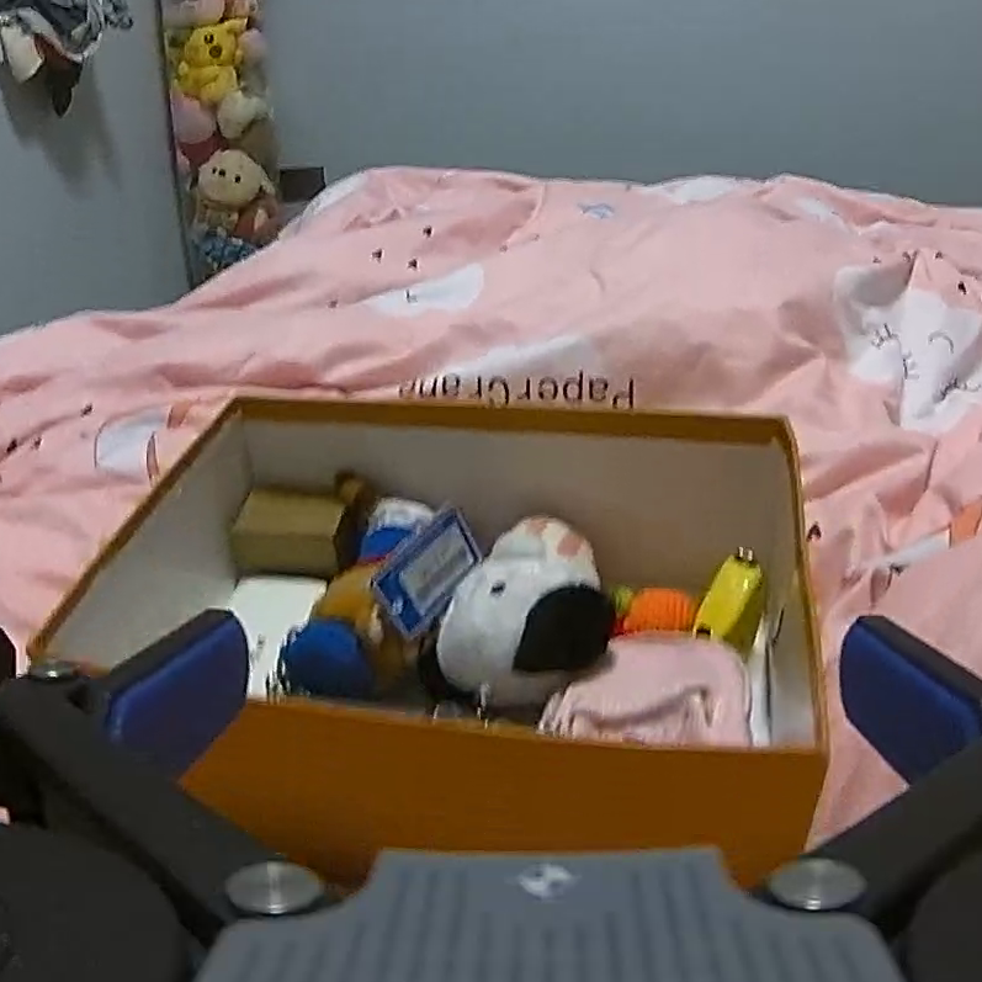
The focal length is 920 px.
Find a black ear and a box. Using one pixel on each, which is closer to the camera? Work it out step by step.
Black ear: pixel (566, 636), depth ≈ 38.4 cm
Box: pixel (333, 786), depth ≈ 30.4 cm
Compare the depths: 30.4 < 38.4
Closer: box
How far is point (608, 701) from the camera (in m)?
0.363
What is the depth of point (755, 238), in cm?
73.8
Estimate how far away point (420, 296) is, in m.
0.818
